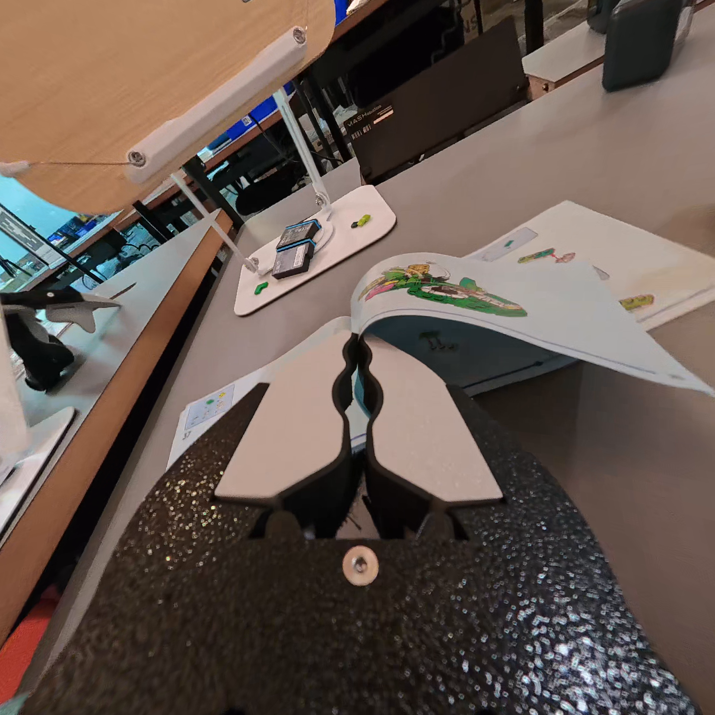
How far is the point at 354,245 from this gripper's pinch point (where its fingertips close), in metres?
0.225

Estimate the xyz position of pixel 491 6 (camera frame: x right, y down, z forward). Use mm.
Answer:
(1472, -3865, 3307)

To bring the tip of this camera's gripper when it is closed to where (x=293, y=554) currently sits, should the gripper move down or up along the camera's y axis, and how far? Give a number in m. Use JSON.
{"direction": "down", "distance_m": 0.043}

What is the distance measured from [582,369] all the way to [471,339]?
5.6 cm

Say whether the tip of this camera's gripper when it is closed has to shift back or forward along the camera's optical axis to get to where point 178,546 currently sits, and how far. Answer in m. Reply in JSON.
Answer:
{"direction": "back", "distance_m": 0.089}

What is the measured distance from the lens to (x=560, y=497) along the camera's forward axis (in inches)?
2.52

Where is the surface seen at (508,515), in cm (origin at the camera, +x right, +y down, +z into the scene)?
(3.1, 3.2, 6.1)

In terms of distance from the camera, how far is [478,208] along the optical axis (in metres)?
0.278

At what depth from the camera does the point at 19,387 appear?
46.3cm

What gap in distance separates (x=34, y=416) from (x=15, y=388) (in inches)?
4.43

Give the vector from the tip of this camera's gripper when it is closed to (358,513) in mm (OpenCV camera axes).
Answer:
(0, 93, 17)

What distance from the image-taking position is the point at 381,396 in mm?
92

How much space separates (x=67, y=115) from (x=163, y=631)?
0.358 m

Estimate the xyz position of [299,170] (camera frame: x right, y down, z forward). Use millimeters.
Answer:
(-369, -1186, 1901)

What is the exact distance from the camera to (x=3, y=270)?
10.192 feet

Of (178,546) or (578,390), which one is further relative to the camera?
(578,390)

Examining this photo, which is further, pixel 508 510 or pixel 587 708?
pixel 508 510

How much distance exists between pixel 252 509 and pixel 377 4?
1.699m

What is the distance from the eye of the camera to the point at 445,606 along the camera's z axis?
0.045m

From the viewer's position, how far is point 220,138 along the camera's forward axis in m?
1.634

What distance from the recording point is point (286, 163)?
1.901m

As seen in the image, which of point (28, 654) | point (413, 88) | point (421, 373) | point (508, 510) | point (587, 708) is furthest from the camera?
point (413, 88)

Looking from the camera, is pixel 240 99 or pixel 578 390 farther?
pixel 240 99

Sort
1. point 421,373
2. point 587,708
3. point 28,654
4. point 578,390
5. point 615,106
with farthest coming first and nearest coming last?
point 615,106
point 28,654
point 578,390
point 421,373
point 587,708

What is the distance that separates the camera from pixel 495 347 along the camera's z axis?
16.2 centimetres

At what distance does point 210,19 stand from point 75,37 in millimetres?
106

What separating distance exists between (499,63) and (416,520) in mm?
593
